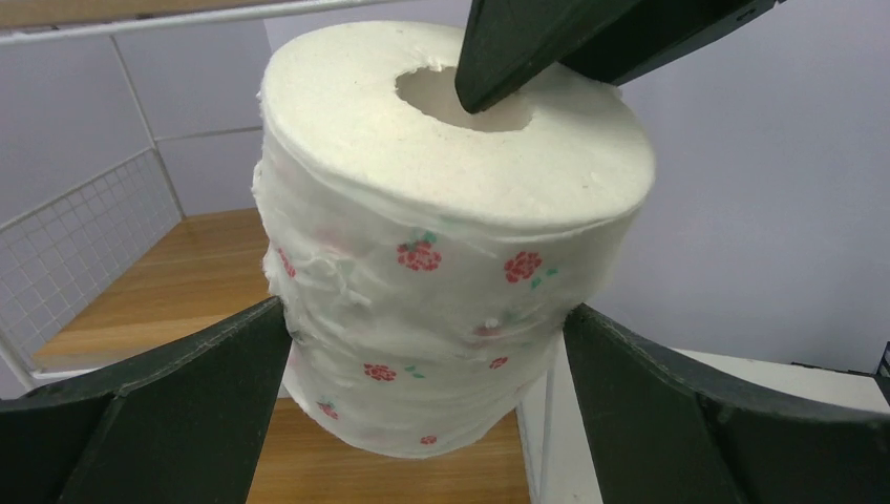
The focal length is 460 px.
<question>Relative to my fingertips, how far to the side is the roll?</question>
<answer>6 millimeters to the right</answer>
